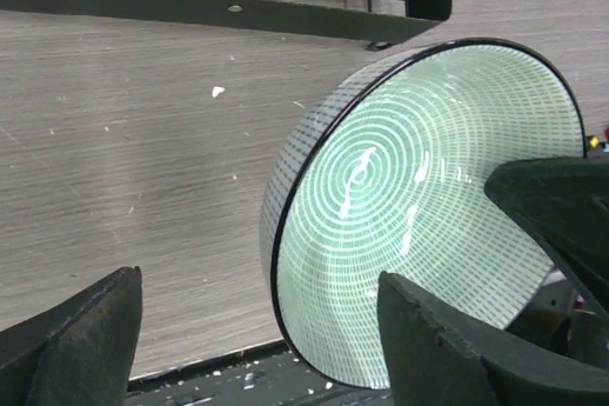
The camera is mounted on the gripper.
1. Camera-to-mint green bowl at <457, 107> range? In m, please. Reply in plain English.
About 0.164 metres from the camera.
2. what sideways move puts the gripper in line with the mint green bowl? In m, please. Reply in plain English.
Probably 0.065 metres to the right.
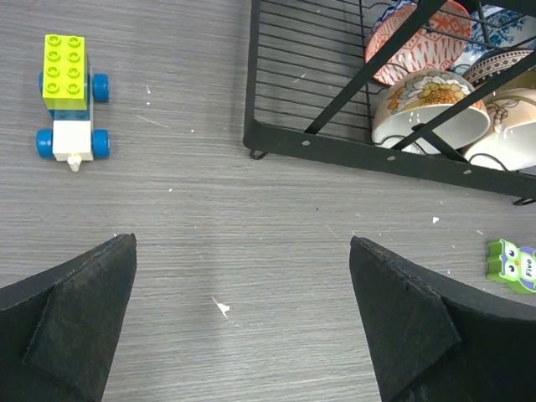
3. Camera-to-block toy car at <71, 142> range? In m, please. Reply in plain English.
About 0.327 metres from the camera.
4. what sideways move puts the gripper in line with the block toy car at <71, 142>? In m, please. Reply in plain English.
Probably 0.157 metres to the left.
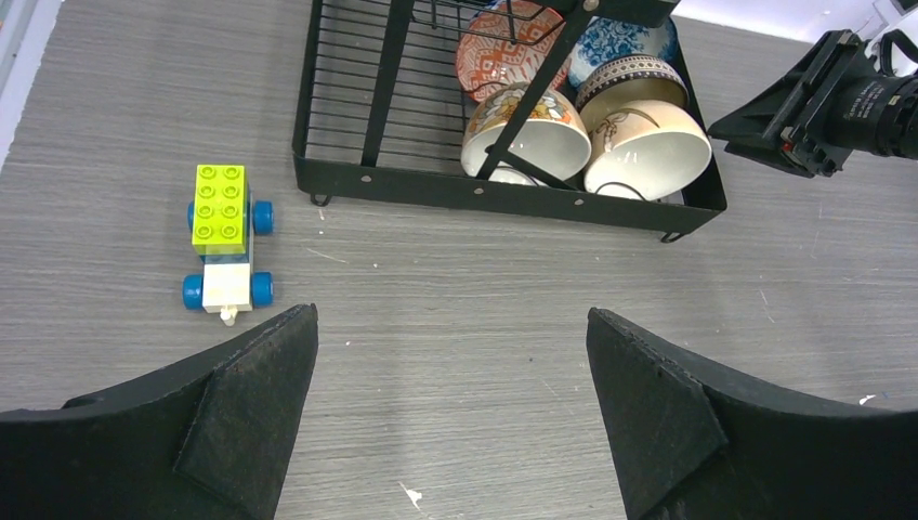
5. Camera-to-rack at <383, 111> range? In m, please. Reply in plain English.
About 0.310 metres from the camera.
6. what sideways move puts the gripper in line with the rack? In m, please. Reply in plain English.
Probably 0.047 metres to the left.
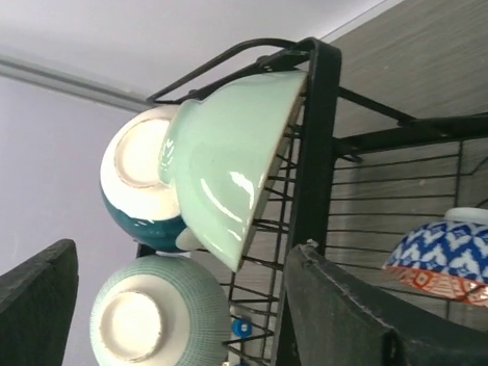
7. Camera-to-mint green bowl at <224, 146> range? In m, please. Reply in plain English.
About 0.221 metres from the camera.
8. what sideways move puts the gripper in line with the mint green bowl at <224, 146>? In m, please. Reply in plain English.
Probably 0.020 metres to the right.
